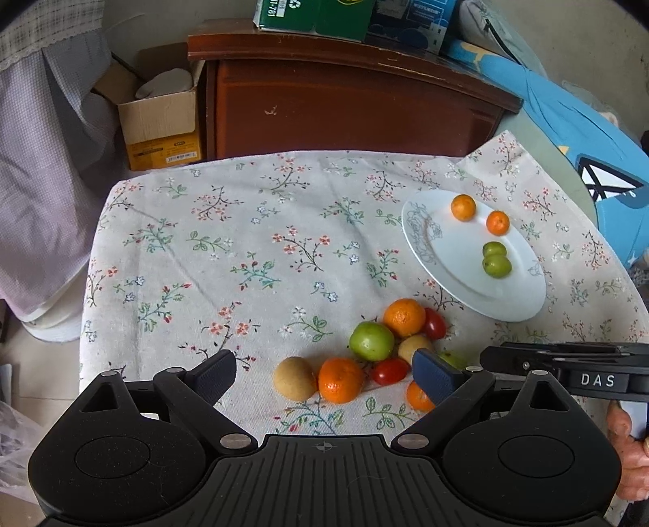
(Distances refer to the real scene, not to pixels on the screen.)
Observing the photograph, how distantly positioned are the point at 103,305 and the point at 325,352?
188 millimetres

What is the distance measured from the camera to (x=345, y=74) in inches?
11.47

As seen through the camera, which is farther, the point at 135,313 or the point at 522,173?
the point at 522,173

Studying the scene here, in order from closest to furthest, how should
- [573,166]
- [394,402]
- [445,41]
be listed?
[394,402] < [573,166] < [445,41]

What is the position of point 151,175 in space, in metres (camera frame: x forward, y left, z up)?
(0.297, 0.203, 0.122)

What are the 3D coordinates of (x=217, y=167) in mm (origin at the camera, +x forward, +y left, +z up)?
(328, 129, 135)

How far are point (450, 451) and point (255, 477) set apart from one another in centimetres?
4.1

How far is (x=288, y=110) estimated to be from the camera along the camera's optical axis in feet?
1.029

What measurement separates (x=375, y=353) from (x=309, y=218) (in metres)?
0.161

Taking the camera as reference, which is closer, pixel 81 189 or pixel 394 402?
pixel 394 402

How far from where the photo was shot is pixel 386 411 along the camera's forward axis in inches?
7.91

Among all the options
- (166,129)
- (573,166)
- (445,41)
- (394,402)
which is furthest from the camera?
(445,41)

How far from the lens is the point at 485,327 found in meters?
0.262

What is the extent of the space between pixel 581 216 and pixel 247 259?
1.450ft

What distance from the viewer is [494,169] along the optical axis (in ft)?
1.406

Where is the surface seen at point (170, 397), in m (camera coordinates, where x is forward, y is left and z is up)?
(0.076, 0.045, -0.034)

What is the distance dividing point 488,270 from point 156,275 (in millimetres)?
330

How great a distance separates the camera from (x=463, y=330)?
258 mm

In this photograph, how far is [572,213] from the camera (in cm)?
32.1

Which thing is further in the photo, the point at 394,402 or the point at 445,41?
the point at 445,41

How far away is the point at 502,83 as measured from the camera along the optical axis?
0.386 metres

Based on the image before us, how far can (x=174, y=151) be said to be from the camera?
0.429 metres

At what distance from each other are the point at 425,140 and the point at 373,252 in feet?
0.786
